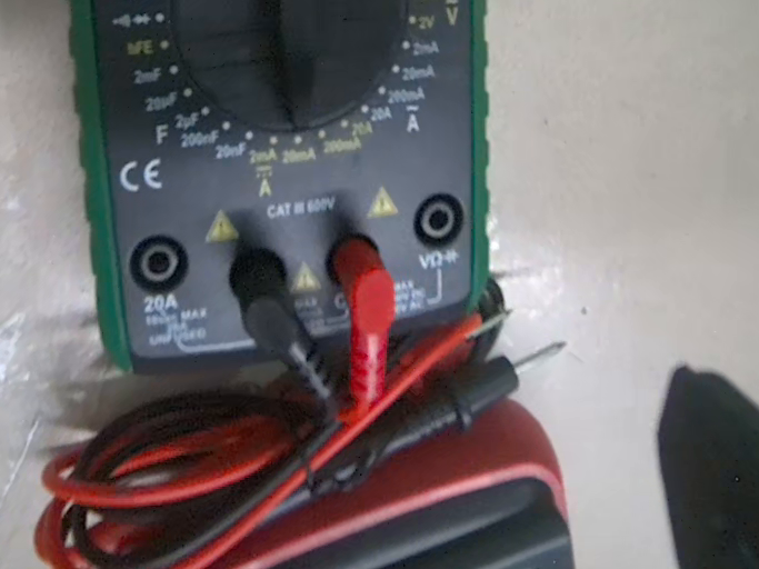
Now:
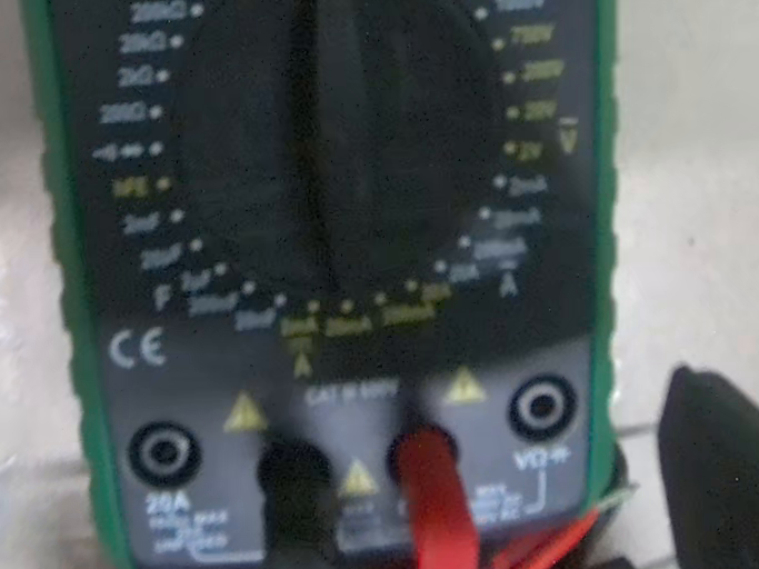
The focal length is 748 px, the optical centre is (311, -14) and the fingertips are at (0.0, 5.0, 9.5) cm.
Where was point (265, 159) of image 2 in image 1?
[240, 26]
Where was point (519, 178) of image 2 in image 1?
[419, 42]
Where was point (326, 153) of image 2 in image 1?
[285, 22]
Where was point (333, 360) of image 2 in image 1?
[288, 183]
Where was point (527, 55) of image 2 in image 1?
out of view
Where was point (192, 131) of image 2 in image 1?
[187, 5]
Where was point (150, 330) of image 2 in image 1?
[151, 161]
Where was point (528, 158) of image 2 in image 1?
[425, 27]
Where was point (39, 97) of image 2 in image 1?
out of view
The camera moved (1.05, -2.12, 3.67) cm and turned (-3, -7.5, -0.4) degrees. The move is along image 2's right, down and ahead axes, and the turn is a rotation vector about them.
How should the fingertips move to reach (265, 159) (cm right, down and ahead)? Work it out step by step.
Match in image 1: (240, 26)
Lens distortion: small
Without the rotation = (240, 26) rotated by (3, 7.5, 0.4) degrees = (338, -13)
Shift in y = -13 − 159 = -172 px
Pixels from centre = -13 − (-14) = 1 px
Depth = (focal length × move down − pixels from centre × move ahead) ÷ shift = (748 × (-2.12) − 1 × 3.67) ÷ (-172) = (-1585.76 − 3.67) ÷ (-172) = -1589.43 ÷ (-172) = 9.2 cm
Right of the camera = (x − centre x) × depth ÷ focal length = (265 − 311) × 9.2 ÷ 748 = -0.6 cm
Down from the camera = (y − centre y) × depth ÷ focal length = (159 − (-14)) × 9.2 ÷ 748 = 2.1 cm
Offset = (right, down, depth) − fingertips = (-0.6, 2.1, 9.2) − (0.0, 5.0, 9.5) = (-0.6, -2.9, -0.3) cm
Would closing now pinch that exact spot? no
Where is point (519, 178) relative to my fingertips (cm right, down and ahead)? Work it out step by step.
Match in image 1: (419, 42)
Lens distortion: small
Without the rotation = (419, 42) rotated by (3, 7.5, 0.4) degrees = (521, 5)
Shift in y = 5 − 178 = -173 px
Pixels from centre = 5 − (-14) = 19 px
Depth = (focal length × move down − pixels from centre × move ahead) ÷ shift = (748 × (-2.12) − 19 × 3.67) ÷ (-173) = (-1585.76 − 69.73) ÷ (-173) = -1655.49 ÷ (-173) = 9.6 cm
Right of the camera ≈ 2.7 cm
Down from the camera ≈ 2.3 cm
Offset = (right, down, depth) − fingertips = (2.7, 2.3, 9.6) − (0.0, 5.0, 9.5) = (2.7, -2.7, 0.1) cm
Would closing now pinch that exact spot? no
